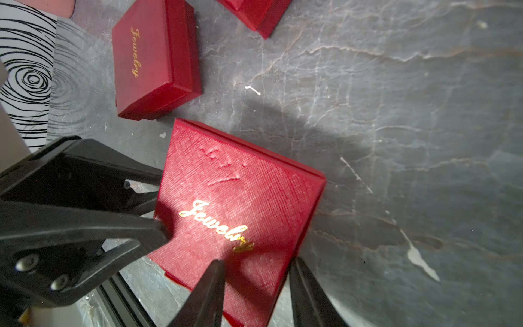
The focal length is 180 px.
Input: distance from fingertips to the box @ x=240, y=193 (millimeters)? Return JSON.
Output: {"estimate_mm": 38}
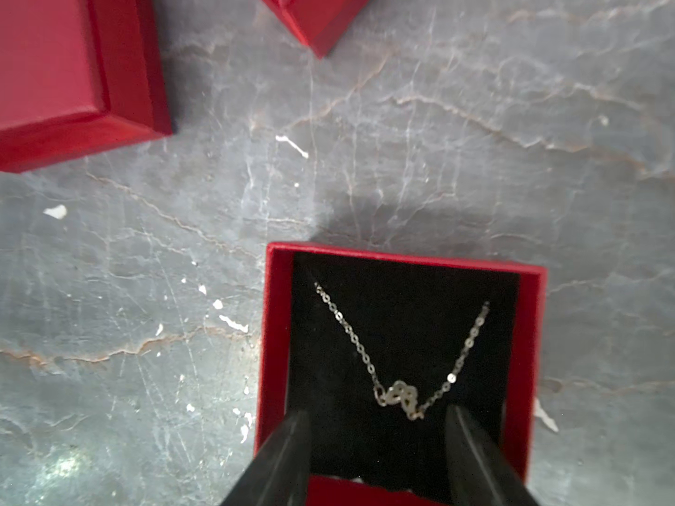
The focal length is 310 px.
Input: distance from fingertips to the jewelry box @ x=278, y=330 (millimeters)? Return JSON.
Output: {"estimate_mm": 47}
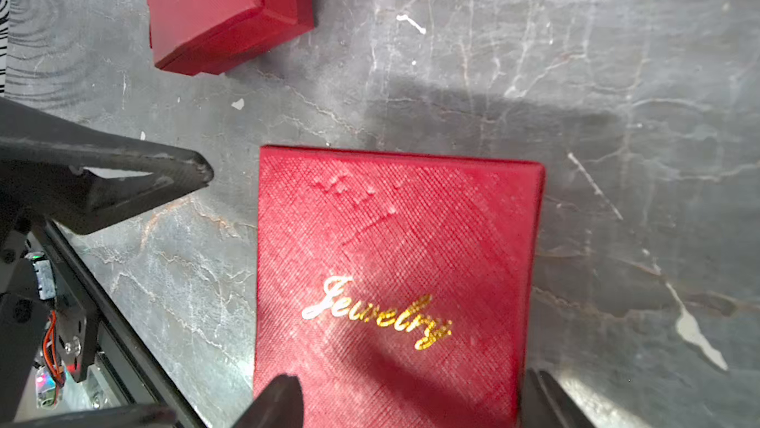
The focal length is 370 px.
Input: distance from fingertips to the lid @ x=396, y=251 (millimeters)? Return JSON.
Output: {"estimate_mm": 33}
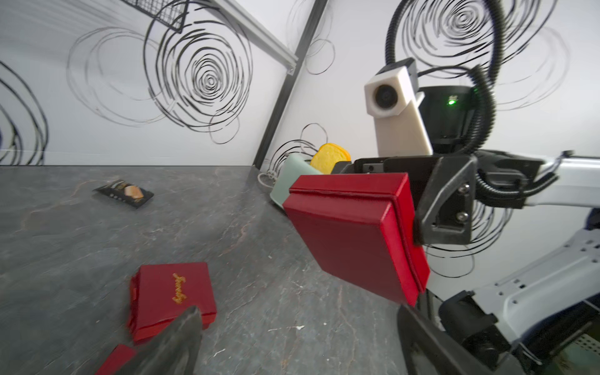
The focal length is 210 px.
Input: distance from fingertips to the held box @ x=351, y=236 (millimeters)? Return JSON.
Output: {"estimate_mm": 52}
